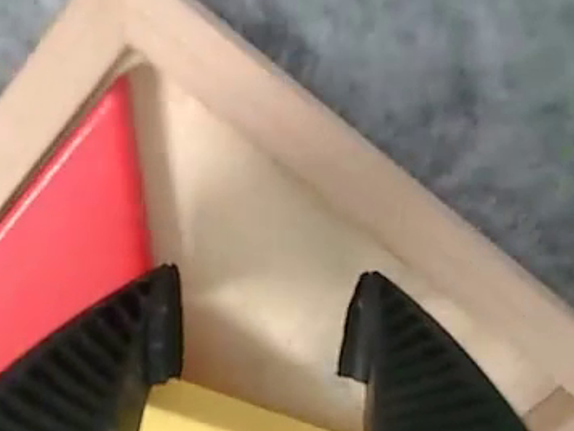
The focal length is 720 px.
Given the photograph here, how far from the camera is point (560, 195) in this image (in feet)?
0.414

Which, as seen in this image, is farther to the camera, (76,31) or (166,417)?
(166,417)

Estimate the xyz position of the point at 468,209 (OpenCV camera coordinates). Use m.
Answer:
(0.031, -0.001, 0.127)

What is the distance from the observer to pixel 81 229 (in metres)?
0.119

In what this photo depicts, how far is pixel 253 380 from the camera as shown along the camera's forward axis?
0.464 ft

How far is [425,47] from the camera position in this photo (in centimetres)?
11.3

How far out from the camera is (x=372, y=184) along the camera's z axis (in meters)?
0.115

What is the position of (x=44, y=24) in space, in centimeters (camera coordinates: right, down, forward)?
(-3.7, -2.9, 10.8)

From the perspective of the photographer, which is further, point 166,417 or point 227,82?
point 166,417

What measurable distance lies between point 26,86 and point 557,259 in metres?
0.094

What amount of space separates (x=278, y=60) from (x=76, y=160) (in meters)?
0.036

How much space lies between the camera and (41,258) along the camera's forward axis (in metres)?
0.121

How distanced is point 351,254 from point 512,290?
27mm

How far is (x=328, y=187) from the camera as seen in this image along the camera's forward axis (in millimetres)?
116

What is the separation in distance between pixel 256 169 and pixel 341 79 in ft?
0.067

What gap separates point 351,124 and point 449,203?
0.023 m

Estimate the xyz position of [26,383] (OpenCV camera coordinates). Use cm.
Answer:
(-3.4, 2.2, 9.4)

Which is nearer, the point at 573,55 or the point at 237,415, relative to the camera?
the point at 573,55

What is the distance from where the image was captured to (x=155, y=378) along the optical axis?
0.116 metres

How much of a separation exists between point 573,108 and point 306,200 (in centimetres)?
4.5

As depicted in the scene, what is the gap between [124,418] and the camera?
9.9 cm
